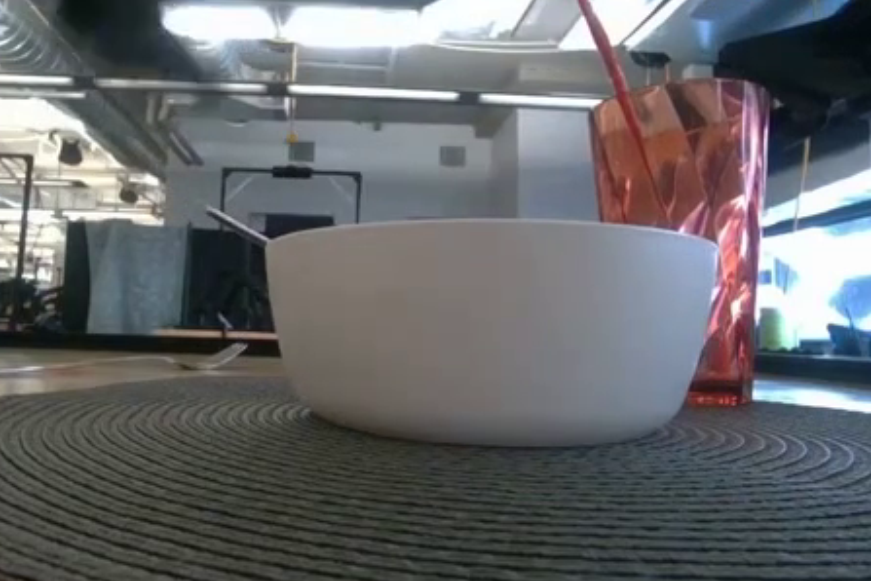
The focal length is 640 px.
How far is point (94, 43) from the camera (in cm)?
42.0
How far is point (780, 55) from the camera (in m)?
0.374
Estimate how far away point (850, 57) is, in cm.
36.8
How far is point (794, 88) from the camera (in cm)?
39.2
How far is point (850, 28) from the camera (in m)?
0.367
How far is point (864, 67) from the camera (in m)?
0.359
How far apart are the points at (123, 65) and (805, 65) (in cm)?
43.5
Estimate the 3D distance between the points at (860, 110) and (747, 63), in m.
0.090
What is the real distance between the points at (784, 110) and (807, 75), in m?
0.113
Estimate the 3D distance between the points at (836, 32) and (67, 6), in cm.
44.4
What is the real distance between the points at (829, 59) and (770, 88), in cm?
3.4
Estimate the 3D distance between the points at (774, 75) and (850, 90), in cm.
4.0
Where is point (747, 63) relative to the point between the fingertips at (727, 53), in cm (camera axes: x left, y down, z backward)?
-0.8, 0.8, 0.6
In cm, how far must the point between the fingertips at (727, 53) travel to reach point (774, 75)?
2.9
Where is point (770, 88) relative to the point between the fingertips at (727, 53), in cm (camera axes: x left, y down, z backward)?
-3.2, 1.9, -0.9
